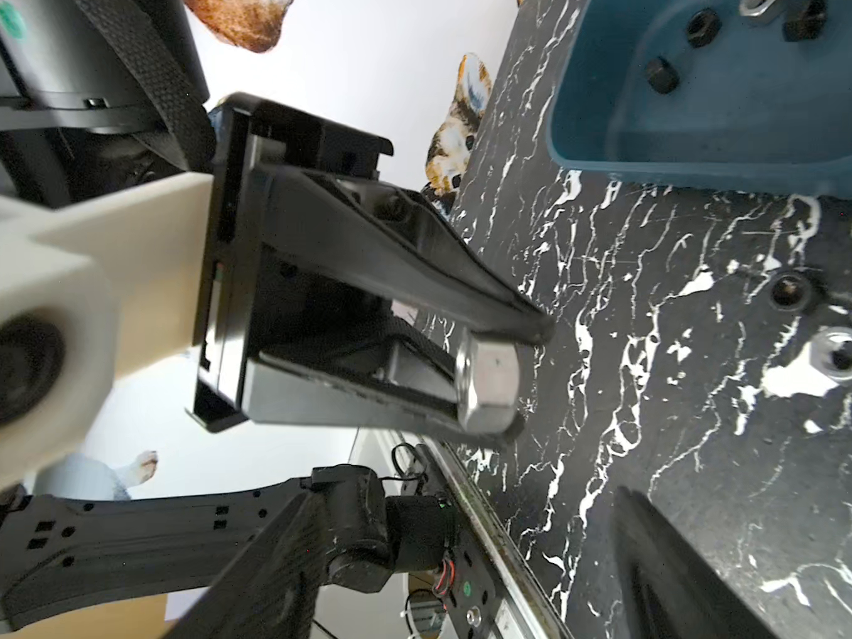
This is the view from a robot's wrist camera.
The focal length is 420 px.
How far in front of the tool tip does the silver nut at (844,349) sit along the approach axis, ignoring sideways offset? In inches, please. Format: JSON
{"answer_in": 4.2}

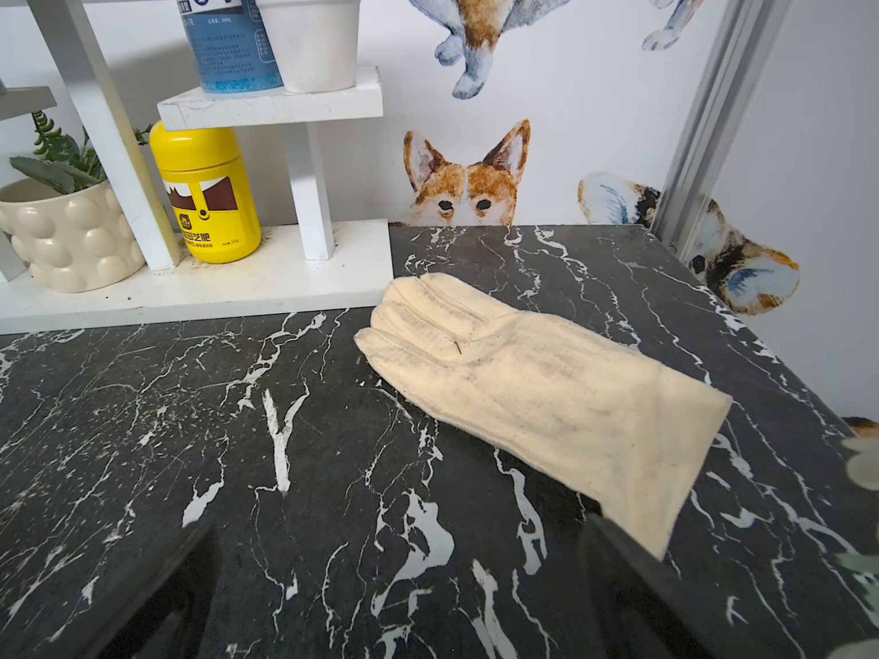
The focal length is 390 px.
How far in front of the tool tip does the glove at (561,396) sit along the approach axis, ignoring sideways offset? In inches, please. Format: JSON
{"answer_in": 5.5}

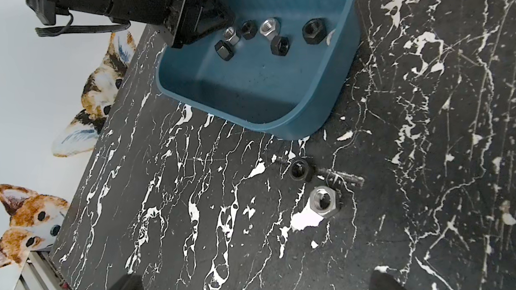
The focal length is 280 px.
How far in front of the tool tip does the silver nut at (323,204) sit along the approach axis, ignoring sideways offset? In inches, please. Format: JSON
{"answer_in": 5.4}

